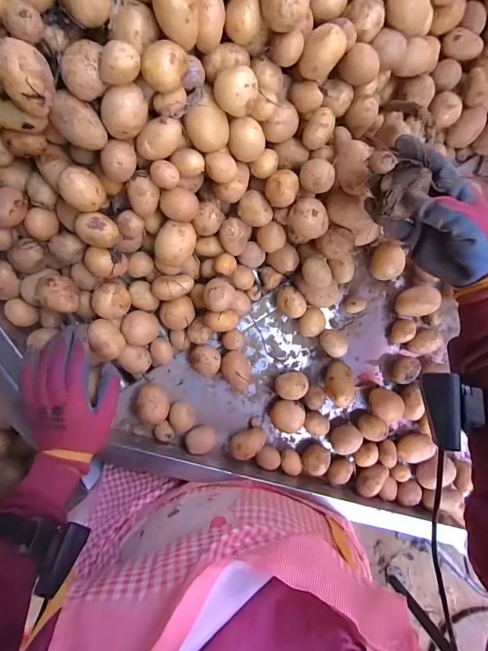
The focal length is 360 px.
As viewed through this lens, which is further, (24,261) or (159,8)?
(24,261)

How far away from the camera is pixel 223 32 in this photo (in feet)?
1.175

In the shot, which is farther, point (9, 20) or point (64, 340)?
point (64, 340)

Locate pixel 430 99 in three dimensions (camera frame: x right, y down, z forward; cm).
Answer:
(24.0, -29.0, 46.0)

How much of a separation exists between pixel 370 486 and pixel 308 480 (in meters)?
0.086

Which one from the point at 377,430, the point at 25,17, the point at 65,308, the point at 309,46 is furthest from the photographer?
the point at 377,430

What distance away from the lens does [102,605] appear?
0.244 meters

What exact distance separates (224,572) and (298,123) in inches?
17.86

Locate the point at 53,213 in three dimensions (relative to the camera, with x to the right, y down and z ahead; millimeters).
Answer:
(-229, -135, 429)

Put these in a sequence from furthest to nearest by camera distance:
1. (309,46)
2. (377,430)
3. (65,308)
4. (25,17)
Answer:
(377,430)
(65,308)
(309,46)
(25,17)

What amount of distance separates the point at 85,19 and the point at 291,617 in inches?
19.61

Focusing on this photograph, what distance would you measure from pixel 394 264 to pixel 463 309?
0.453 feet

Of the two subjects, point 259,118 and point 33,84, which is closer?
point 33,84

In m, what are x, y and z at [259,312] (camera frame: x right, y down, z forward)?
(0.022, -0.019, 0.519)

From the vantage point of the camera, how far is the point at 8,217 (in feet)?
1.310

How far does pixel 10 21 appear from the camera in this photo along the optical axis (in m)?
0.304

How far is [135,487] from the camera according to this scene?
1.626 feet

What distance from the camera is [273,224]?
1.511 feet

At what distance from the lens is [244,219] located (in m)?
0.456

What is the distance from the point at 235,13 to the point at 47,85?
192mm

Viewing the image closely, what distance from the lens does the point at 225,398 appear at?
0.523 metres

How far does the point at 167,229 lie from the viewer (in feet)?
1.368

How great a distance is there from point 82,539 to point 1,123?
45.3cm
